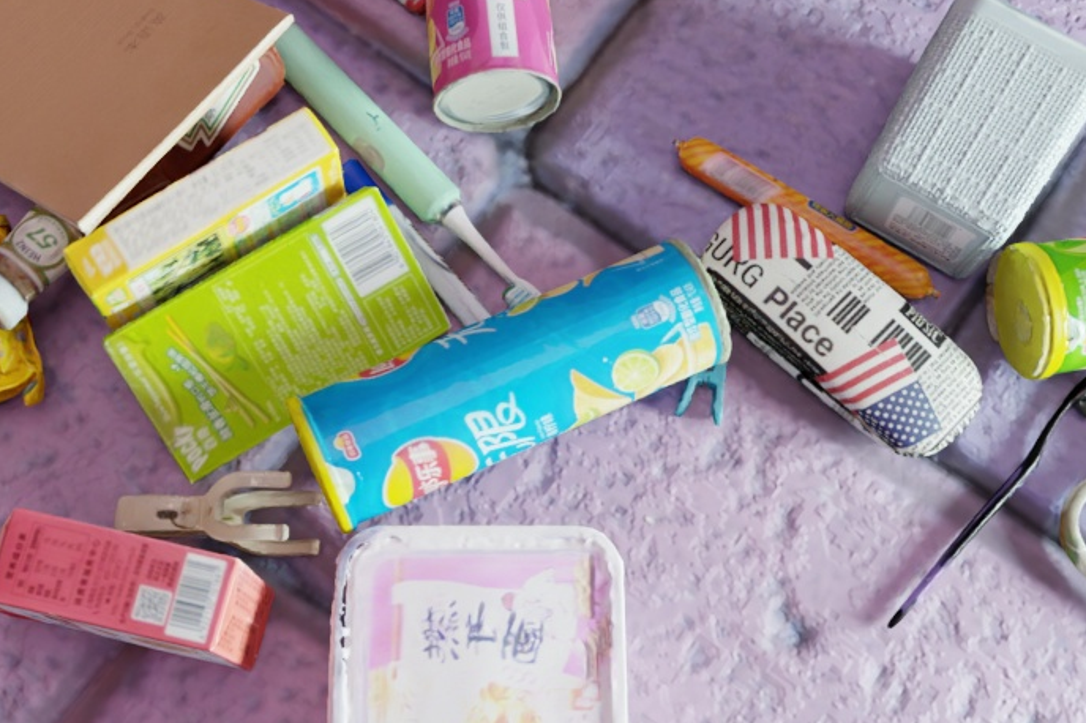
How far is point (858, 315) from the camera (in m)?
0.728
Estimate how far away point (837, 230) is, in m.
0.770
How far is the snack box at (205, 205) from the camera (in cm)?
73.4
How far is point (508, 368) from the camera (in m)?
0.675
